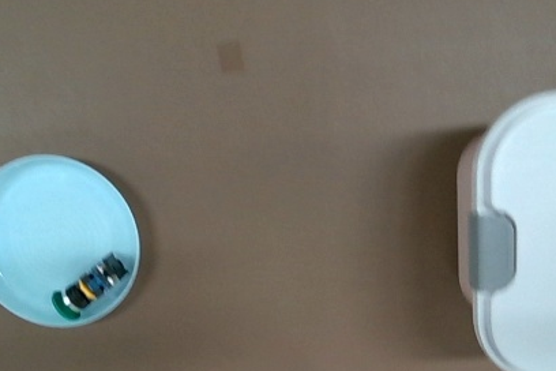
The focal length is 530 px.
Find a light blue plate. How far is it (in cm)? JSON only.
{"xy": [47, 217], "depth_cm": 57.2}
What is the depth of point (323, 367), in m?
0.609
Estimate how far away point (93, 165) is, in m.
0.563
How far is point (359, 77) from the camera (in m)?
0.542
